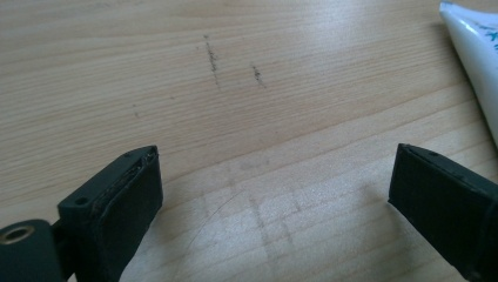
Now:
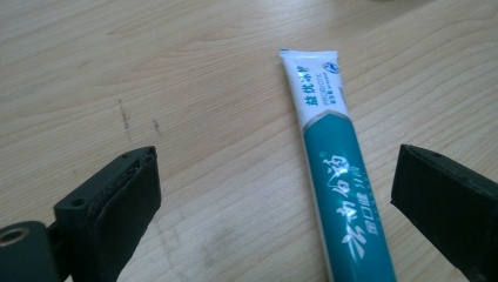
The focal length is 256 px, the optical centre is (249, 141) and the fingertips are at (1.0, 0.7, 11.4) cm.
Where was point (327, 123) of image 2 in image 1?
out of view
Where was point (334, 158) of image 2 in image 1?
out of view
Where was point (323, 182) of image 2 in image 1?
out of view
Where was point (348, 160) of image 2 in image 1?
out of view
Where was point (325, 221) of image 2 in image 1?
out of view
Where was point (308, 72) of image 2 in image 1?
[494, 30]
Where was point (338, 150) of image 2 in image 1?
out of view
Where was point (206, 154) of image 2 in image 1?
[331, 122]
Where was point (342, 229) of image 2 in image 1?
out of view
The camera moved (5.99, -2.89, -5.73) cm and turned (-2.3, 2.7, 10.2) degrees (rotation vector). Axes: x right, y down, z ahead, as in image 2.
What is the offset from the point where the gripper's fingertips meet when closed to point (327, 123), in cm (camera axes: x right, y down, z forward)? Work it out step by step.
Match in image 1: out of view, so can't triangulate
Depth: about 15.8 cm
Right of the camera = (x - centre x) * depth / focal length = (327 - 249) * 15.8 / 256 = 4.8 cm
Down from the camera = (y - centre y) * depth / focal length = (123 - 141) * 15.8 / 256 = -1.1 cm
Offset = (right, down, depth) - fingertips = (4.8, -1.1, 15.8) - (1.0, 0.7, 11.4) = (3.8, -1.8, 4.4) cm
Between the fingers? no
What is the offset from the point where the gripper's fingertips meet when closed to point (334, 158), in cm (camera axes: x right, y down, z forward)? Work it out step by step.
Match in image 1: out of view, so can't triangulate
Depth: about 14.5 cm
Right of the camera = (x - centre x) * depth / focal length = (334 - 249) * 14.5 / 256 = 4.8 cm
Down from the camera = (y - centre y) * depth / focal length = (158 - 141) * 14.5 / 256 = 1.0 cm
Offset = (right, down, depth) - fingertips = (4.8, 1.0, 14.5) - (1.0, 0.7, 11.4) = (3.8, 0.3, 3.1) cm
Between the fingers? no
